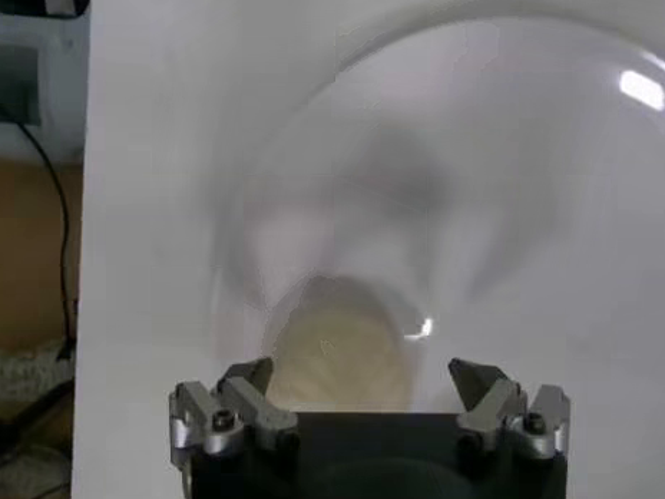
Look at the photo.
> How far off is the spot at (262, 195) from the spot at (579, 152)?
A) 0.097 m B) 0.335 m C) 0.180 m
C
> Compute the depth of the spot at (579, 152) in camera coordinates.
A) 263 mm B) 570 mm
A
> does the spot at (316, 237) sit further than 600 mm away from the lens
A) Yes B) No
B
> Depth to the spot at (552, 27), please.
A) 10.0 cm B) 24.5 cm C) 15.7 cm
B
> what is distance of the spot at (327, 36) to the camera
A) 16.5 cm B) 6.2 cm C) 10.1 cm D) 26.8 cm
D
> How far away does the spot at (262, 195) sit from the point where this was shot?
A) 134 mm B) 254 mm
B
